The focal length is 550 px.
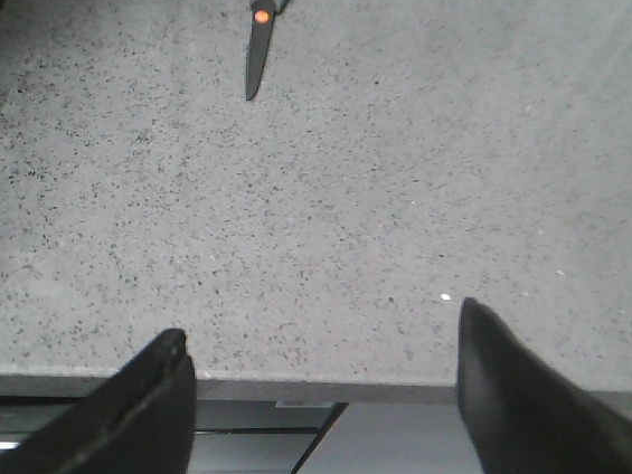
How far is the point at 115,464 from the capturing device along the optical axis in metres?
0.079

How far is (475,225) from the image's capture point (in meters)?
0.339

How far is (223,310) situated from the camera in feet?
0.939

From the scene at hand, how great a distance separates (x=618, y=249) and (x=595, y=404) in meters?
0.303

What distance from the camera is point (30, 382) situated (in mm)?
267

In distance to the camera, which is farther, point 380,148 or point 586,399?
point 380,148

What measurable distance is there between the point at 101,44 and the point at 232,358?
23.6 centimetres

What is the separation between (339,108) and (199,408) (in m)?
0.232

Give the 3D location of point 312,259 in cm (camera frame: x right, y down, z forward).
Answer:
(-0.2, 1.3, 30.9)

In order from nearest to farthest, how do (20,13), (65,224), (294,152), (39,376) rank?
(39,376)
(65,224)
(294,152)
(20,13)

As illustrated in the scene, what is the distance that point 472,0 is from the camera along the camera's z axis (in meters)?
0.464

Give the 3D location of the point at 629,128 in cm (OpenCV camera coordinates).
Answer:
(23.2, -8.1, 40.7)

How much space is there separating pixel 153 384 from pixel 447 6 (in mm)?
444

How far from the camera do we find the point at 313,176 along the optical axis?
0.340 meters

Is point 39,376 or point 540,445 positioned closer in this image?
point 540,445

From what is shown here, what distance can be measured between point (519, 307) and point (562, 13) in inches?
11.82

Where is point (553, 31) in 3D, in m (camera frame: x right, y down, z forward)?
(0.199, -0.172, 0.457)

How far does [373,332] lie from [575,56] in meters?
0.307

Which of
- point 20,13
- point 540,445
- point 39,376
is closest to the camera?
point 540,445

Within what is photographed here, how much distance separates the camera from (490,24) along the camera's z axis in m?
0.450

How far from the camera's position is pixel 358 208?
0.332m

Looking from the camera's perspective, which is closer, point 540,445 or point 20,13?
point 540,445

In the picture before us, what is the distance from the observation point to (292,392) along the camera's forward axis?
0.288m
